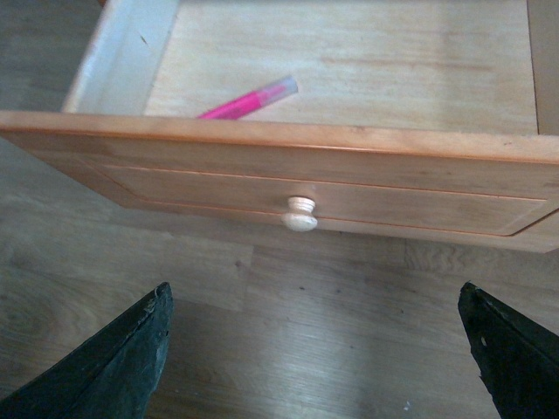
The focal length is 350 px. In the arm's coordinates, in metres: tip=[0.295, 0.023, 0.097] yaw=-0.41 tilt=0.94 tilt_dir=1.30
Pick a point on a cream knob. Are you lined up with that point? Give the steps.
Cream knob: pixel (301, 214)
Spot straight below the gripper: (339, 347)
Gap right in the picture ≈ -0.014 m
Gap up in the picture ≈ 0.069 m
Picture right, in the arm's axes = (cos(yaw), sin(yaw)) = (cos(-0.41), sin(-0.41)) = (0.917, -0.399)
Picture up, in the arm's axes = (-sin(yaw), cos(yaw)) = (0.399, 0.917)
Move = gap right × picture right + gap up × picture up = -0.014 × (0.917, -0.399) + 0.069 × (0.399, 0.917) = (0.015, 0.069) m
Goal = tip + move = (0.295, 0.023) + (0.015, 0.069) = (0.310, 0.092) m
Distance to move = √(0.015² + 0.069²) = 0.071 m
Lined up (within 0.02 m)? 0.071 ≥ 0.02, so no
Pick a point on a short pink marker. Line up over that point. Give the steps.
Short pink marker: pixel (249, 99)
Spot straight below the gripper: (339, 347)
Gap right in the picture ≈ -0.061 m
Gap up in the picture ≈ 0.188 m
Picture right, in the arm's axes = (cos(yaw), sin(yaw)) = (cos(-0.41), sin(-0.41)) = (0.917, -0.399)
Picture up, in the arm's axes = (-sin(yaw), cos(yaw)) = (0.399, 0.917)
Move = gap right × picture right + gap up × picture up = -0.061 × (0.917, -0.399) + 0.188 × (0.399, 0.917) = (0.019, 0.197) m
Goal = tip + move = (0.295, 0.023) + (0.019, 0.197) = (0.314, 0.220) m
Distance to move = √(0.019² + 0.197²) = 0.198 m
Already lined up (within 0.02 m)? 0.198 ≥ 0.02, so no
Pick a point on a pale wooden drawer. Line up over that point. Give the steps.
Pale wooden drawer: pixel (349, 61)
Spot straight below the gripper: (339, 347)
Gap right in the picture ≈ 0.027 m
Gap up in the picture ≈ 0.230 m
Picture right, in the arm's axes = (cos(yaw), sin(yaw)) = (cos(-0.41), sin(-0.41)) = (0.917, -0.399)
Picture up, in the arm's axes = (-sin(yaw), cos(yaw)) = (0.399, 0.917)
Move = gap right × picture right + gap up × picture up = 0.027 × (0.917, -0.399) + 0.230 × (0.399, 0.917) = (0.117, 0.200) m
Goal = tip + move = (0.295, 0.023) + (0.117, 0.200) = (0.412, 0.223) m
Distance to move = √(0.117² + 0.200²) = 0.232 m
Already lined up (within 0.02 m)? 0.232 ≥ 0.02, so no
